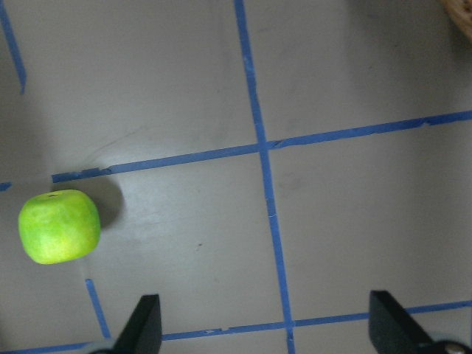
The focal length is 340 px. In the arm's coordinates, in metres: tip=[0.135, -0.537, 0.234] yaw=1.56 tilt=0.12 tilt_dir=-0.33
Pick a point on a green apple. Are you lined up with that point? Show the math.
Green apple: at (57, 221)
Going straight down, the gripper lands at: (255, 181)
Error right in the image ≈ -0.204 m
Error up in the image ≈ -0.025 m
Image right, in the arm's axes = (cos(yaw), sin(yaw)) = (cos(1.56), sin(1.56)) = (0.011, 1.000)
Image up, in the arm's axes = (-sin(yaw), cos(yaw)) = (-1.000, 0.011)
Move = error right · image right + error up · image up = -0.204 · (0.011, 1.000) + (-0.025) · (-1.000, 0.011) = (0.023, -0.204) m
Goal = tip + move = (0.135, -0.537) + (0.023, -0.204) = (0.158, -0.741) m
Length of the move = √(0.023² + (-0.204)²) = 0.205 m
Lined up (within 0.02 m)? 0.205 ≥ 0.02, so no
